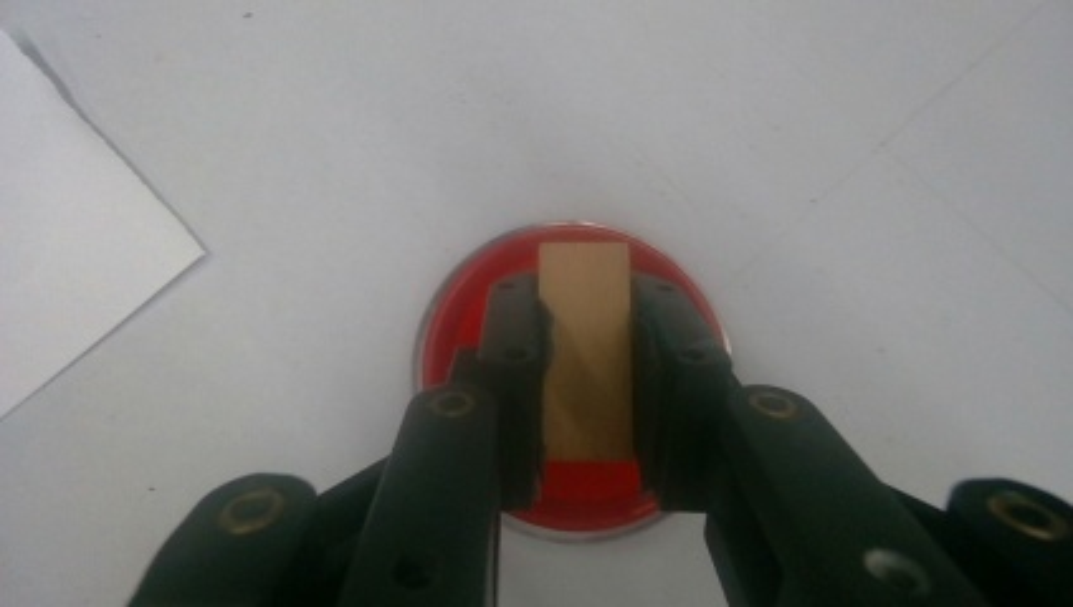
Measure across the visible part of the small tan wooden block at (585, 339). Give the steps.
True size: about 3.8 cm
Endpoints: (583, 243), (588, 458)
Size in the image = sqrt((588 - 583)^2 + (458 - 243)^2) = 215 px
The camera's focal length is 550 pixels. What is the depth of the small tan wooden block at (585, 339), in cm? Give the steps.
Distance from the camera = focal length * true size / size in the image = 550 * 3.8 / 215 = 9.7 cm
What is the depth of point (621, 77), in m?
0.18
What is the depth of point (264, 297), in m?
0.15
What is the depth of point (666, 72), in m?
0.18
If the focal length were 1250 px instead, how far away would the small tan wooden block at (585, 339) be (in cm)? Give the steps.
Distance from the camera = focal length * true size / size in the image = 1250 * 3.8 / 215 = 22.1 cm
